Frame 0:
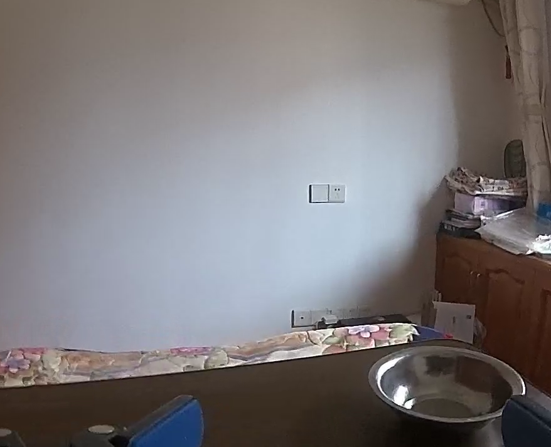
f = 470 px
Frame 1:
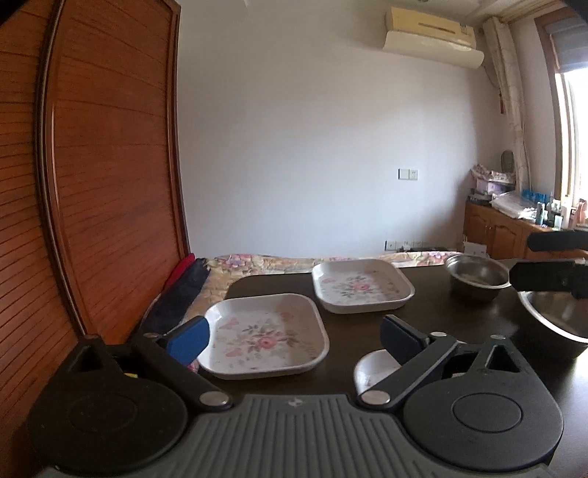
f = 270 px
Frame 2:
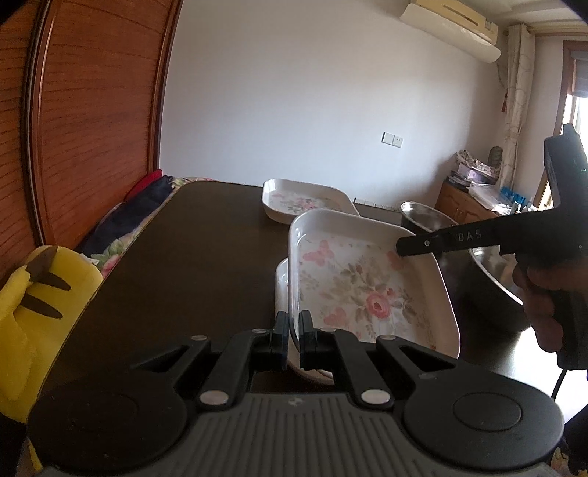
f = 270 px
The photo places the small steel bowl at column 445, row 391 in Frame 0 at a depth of 0.38 meters.
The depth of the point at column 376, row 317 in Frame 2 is 0.19 meters.
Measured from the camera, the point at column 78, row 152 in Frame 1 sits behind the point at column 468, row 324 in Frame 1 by 0.18 meters.
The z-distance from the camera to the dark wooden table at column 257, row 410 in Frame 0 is 0.38 meters.
